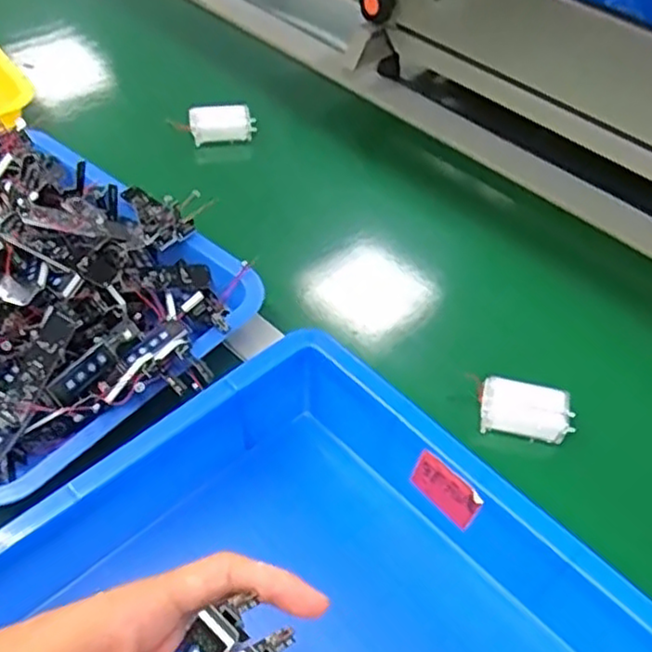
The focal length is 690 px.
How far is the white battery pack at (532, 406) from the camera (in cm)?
48.6
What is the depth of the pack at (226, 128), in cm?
68.6
